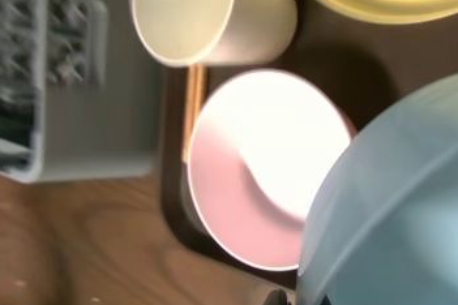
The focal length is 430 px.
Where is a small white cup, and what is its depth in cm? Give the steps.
Pixel: (212, 1)
Edges: (131, 2), (294, 2)
Span in pixels = 294 - 131 = 163 px
Actual span: about 10.0 cm
Depth = focal length * actual span / span in pixels = 430 * 10.0 / 163 = 26.4 cm
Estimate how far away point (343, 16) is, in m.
0.269
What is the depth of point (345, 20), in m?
0.269
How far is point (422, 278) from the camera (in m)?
0.138
